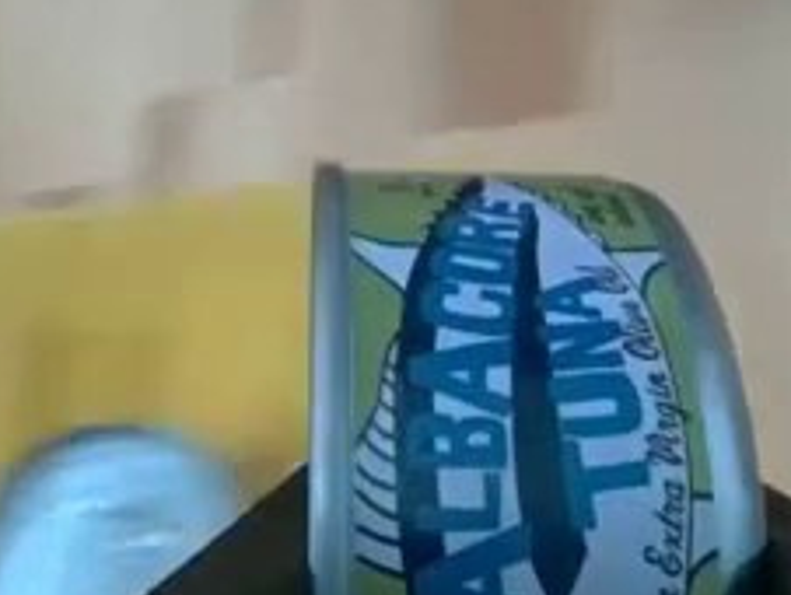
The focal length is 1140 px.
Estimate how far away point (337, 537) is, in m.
0.081
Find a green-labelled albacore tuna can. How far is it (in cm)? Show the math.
Position in the image: (533, 449)
Opposite edges: (313, 552), (754, 552)
Apparent size = 754 - 313 = 441 px
Physical size ≈ 3.2 cm
Distance = focal length * physical size / apparent size = 1140 * 3.2 / 441 = 8.3 cm
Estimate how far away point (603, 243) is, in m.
0.098
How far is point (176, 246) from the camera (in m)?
0.319
